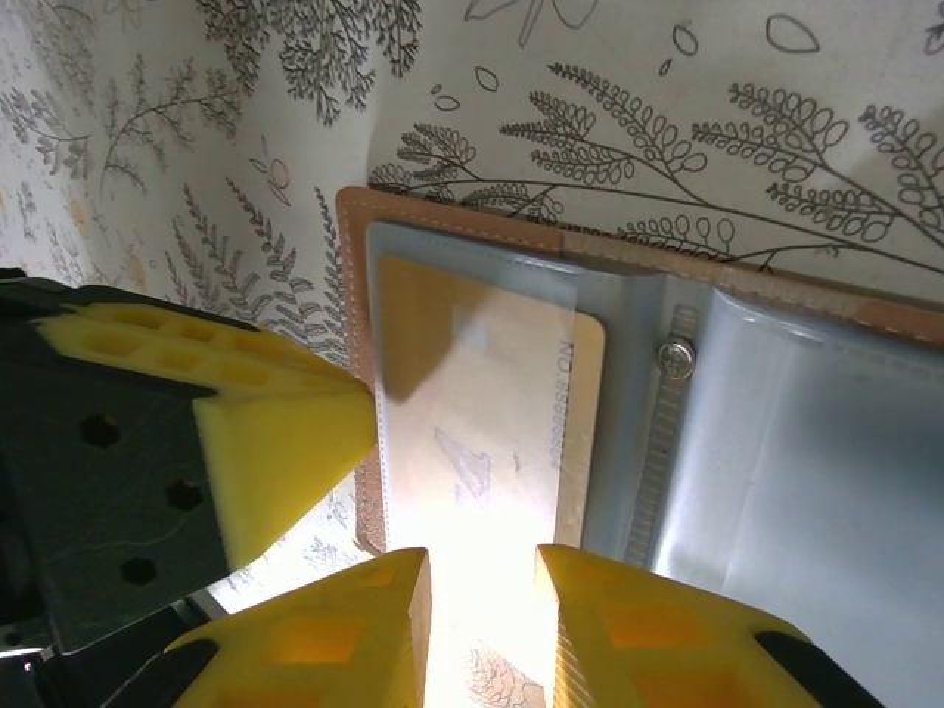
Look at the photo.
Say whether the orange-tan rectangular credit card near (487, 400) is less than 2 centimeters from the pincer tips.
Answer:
No
